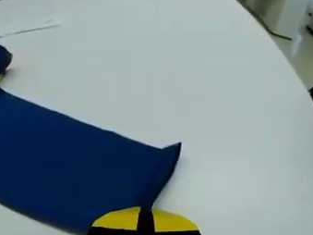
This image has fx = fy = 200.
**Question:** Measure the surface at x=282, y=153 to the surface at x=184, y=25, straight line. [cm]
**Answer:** about 27.7 cm

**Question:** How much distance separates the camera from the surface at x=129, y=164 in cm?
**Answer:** about 15.1 cm

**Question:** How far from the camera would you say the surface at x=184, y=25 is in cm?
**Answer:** about 33.7 cm

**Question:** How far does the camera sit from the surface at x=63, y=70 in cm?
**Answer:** about 24.1 cm

